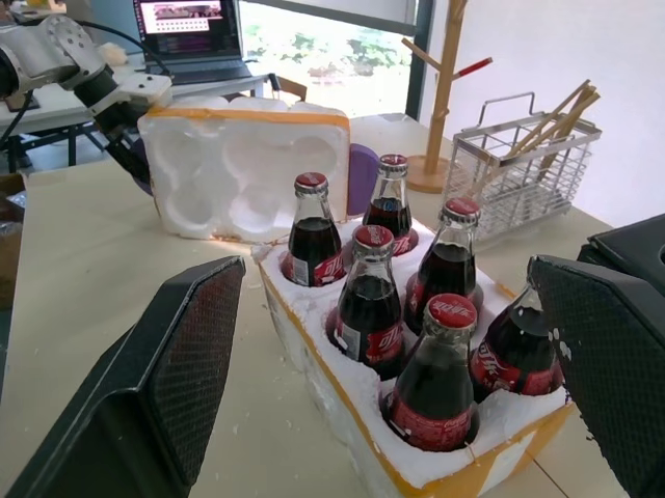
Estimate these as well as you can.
Tell me the distance from the viewpoint to the point at x=176, y=459. [centimeters]
Answer:
6.4 cm.
How far back from the lens is the point at x=351, y=274, in centimeters?
Answer:
28.8 cm.
How much more distant than the point at x=460, y=414 is the point at x=534, y=147, in centimeters?
Answer:
26.5 cm.
What's the distance from my viewpoint to the point at x=168, y=156, in centimeters?
Answer:
49.7 cm.
Give the depth of the point at x=183, y=280 relative to the camera. [centimeters]
Answer:
7.9 cm.
Work out how far the point at x=20, y=306 is from the point at x=351, y=274. [centimeters]
Answer:
43.2 cm.
